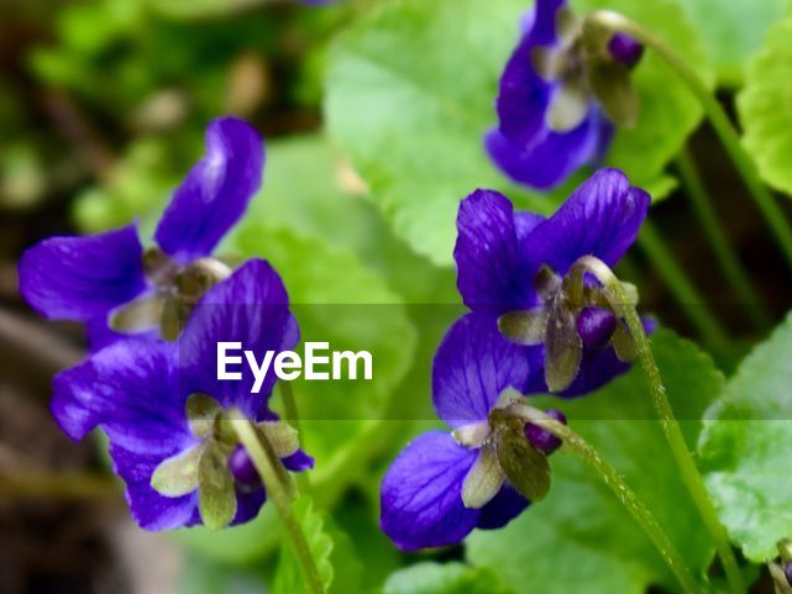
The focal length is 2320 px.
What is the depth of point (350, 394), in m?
0.20
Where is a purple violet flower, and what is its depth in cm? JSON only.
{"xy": [559, 80], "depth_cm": 19.1}
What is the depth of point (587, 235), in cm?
16.7
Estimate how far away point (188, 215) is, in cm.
17.9
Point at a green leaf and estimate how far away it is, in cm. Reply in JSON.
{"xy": [454, 93], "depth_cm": 21.0}
